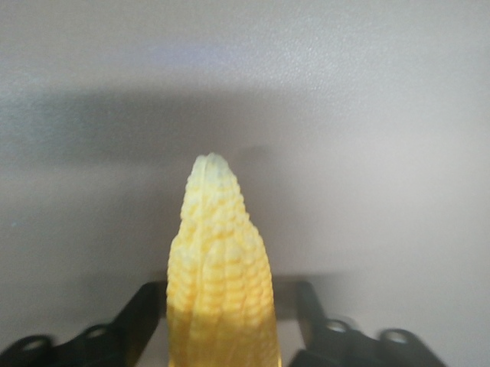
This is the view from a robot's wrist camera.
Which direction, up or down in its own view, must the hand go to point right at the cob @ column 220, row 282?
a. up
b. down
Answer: a. up
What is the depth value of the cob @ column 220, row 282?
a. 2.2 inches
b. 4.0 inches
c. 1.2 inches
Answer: b. 4.0 inches
